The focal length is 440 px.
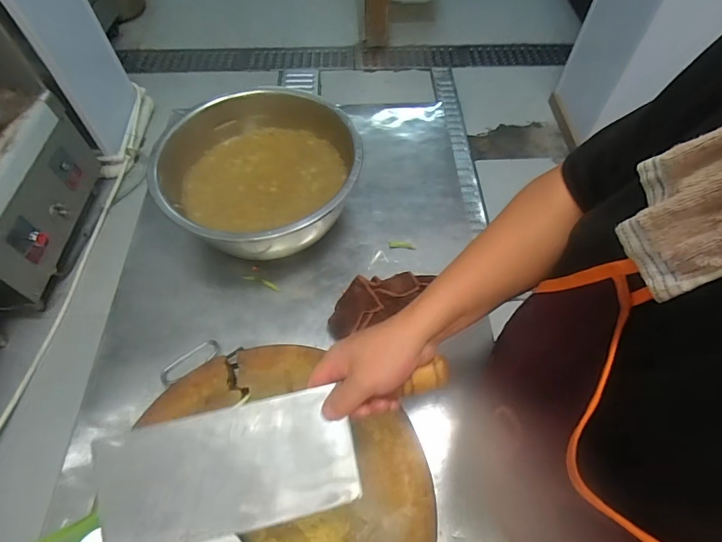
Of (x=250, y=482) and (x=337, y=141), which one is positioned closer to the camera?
(x=250, y=482)

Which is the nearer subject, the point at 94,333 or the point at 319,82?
the point at 94,333

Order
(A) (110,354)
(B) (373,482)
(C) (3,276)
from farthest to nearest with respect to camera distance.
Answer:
1. (C) (3,276)
2. (A) (110,354)
3. (B) (373,482)

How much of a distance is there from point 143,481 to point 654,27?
191.4cm

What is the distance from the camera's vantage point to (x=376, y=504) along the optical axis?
1.625 ft

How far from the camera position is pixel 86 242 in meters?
1.805

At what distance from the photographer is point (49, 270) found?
155.5 cm

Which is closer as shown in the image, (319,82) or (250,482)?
(250,482)

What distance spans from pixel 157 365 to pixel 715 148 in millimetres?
689

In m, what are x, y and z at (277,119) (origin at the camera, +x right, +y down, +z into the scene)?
(-0.156, -0.287, 0.805)

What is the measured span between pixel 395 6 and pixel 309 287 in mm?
2412

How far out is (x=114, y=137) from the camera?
2029mm

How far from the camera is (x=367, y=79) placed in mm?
2392

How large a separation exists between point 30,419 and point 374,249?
140.6 centimetres

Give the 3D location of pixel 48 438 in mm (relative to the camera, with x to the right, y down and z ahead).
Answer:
(-1015, 536, 1490)

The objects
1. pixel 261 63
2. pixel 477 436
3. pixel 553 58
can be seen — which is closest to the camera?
pixel 477 436

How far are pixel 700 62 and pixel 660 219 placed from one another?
0.503 feet

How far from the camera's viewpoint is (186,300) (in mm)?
715

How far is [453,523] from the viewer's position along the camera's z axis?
56.9 centimetres

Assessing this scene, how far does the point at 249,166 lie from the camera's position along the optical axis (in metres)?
0.783

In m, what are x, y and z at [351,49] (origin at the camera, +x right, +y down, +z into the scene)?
(-0.056, -1.308, 2.489)

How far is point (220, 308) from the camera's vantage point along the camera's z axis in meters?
0.706

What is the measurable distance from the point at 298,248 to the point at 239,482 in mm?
382
